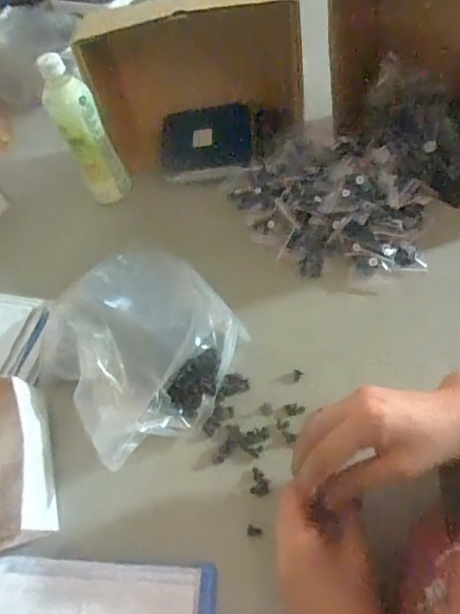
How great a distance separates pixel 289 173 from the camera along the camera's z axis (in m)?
0.65

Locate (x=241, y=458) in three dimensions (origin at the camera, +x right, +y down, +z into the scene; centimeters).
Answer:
(1.2, 15.3, 47.2)

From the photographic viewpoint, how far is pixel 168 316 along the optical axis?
50.1cm

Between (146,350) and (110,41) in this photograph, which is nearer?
(146,350)

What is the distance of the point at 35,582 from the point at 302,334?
358 millimetres

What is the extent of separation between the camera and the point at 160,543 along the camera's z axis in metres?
0.45

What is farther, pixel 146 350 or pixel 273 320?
pixel 273 320

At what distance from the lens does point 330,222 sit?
1.907 feet

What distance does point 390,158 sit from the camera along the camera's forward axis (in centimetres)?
61.7

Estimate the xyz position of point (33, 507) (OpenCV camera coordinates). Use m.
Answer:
(-0.187, 0.190, 0.441)

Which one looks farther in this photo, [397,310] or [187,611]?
[397,310]

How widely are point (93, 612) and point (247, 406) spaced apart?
23.0cm

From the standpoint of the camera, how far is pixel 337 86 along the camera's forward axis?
0.62 m

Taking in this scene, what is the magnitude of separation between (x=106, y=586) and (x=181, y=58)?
67.2cm

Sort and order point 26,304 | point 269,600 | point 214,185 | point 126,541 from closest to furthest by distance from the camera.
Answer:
point 269,600 → point 126,541 → point 26,304 → point 214,185

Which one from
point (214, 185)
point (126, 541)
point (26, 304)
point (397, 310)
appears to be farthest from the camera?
point (214, 185)

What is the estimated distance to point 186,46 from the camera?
2.175 ft

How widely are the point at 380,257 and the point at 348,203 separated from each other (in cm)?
8.0

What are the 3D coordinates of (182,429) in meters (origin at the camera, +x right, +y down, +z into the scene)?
(-0.049, 0.125, 0.475)

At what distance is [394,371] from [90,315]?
33.4cm

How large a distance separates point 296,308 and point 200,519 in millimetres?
256

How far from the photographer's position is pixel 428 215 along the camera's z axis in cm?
59.0

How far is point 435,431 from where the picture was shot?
1.093ft
